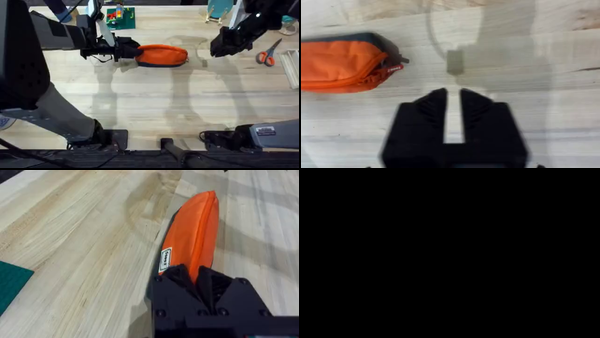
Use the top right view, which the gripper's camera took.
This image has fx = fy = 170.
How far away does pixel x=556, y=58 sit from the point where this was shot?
250 millimeters.
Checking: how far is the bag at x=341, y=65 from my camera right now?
217 millimeters.
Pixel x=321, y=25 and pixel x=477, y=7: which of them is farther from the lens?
Pixel x=321, y=25.
